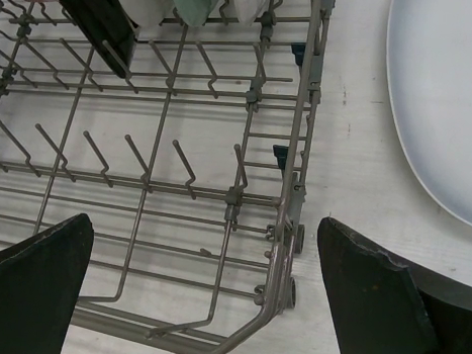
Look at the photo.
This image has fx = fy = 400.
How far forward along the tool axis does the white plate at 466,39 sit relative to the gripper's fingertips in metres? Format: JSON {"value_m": 0.259}
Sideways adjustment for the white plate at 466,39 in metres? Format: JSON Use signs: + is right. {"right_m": 0.237}
